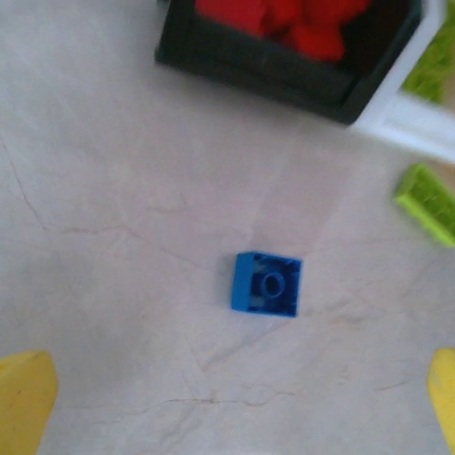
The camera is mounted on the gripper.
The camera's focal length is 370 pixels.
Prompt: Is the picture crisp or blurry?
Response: It is somewhat blurry, with soft edges on the objects.

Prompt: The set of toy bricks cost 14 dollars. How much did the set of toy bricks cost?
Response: 14 dollars

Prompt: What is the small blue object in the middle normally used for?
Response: It is a toy building brick, normally used for clicking together with other bricks to build things.

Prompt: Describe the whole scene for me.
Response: A small blue toy brick lies upside down on a pale, marble-like surface, with a lime green brick near the right edge. At the top is a black container holding red pieces, next to a white-edged one with green pieces inside. Yellow gripper fingers show at the lower left and right edges.

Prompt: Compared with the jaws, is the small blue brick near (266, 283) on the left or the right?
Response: right

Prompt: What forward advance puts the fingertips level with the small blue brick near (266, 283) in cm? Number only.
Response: 9.6

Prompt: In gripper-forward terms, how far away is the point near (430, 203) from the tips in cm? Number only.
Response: 18.2

